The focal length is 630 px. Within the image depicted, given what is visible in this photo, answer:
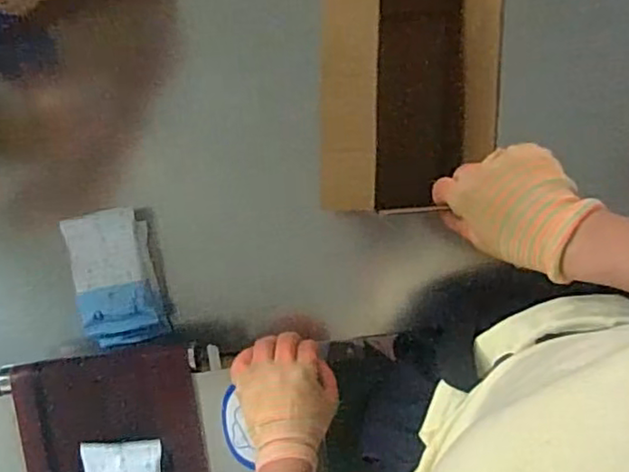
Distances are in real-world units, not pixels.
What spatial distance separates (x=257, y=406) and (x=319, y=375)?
70 mm

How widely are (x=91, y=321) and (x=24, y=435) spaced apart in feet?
0.466

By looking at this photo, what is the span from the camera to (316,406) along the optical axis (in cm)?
60.5

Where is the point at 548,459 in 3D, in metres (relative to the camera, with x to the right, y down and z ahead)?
(0.089, 0.087, 0.243)

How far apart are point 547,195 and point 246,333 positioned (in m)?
0.429

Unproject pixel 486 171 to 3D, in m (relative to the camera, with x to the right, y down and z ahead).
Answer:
(0.130, -0.047, 0.501)

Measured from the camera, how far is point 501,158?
1.660ft

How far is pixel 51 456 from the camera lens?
65.6cm

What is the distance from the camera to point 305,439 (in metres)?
0.586

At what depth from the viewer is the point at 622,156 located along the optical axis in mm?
1219

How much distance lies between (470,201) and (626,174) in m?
0.852

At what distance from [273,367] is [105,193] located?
0.527 metres

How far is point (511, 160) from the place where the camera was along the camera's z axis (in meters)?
0.499

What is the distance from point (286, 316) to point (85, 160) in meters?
0.406

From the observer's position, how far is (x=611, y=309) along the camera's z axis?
46.0cm

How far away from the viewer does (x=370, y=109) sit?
56.1 centimetres

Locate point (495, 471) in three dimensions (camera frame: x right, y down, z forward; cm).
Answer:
(7.2, 9.6, 25.2)

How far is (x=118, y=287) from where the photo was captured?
0.679 m
